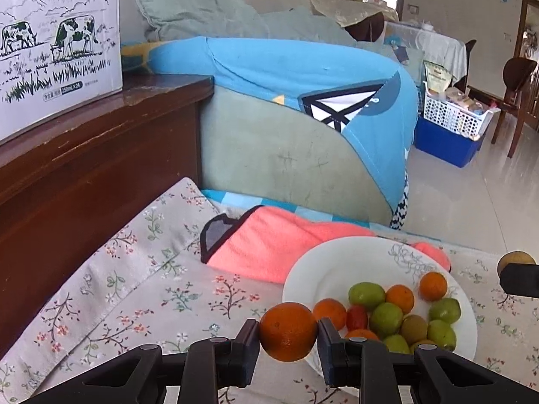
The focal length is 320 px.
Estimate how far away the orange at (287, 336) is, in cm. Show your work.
Physical size ≈ 2.8 cm
Edges: (287, 302), (287, 361)
Apparent size = 361 - 302 = 59 px
Depth = focal length × physical size / apparent size = 320 × 2.8 / 59 = 15.2 cm
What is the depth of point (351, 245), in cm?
36.1
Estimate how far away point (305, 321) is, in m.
0.141
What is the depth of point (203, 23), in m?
0.594
